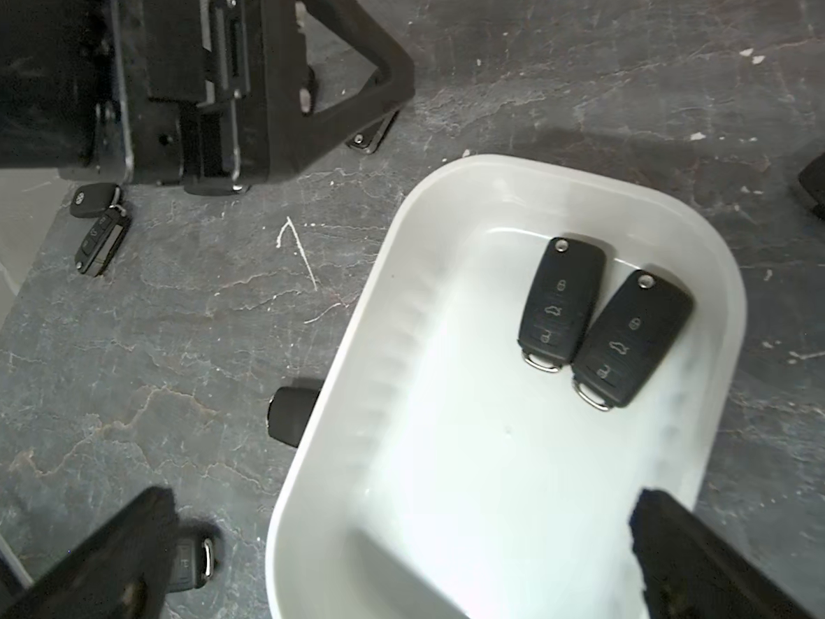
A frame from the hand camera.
How far forward until the jaws are level with the three-button flip key at pixel (563, 294)? In cm, please.
Answer: 15.2 cm.
Compared with the jaws, is the three-button flip key at pixel (563, 294) on the left or the right?
Answer: Right.
How should I move, left or right, to get my gripper in line with the black car key at pixel (638, 325)?
Answer: Right.
Along the gripper's forward direction, how far do the fingertips have left to the black car key at pixel (638, 325)? In cm, please.
Answer: 12.9 cm.
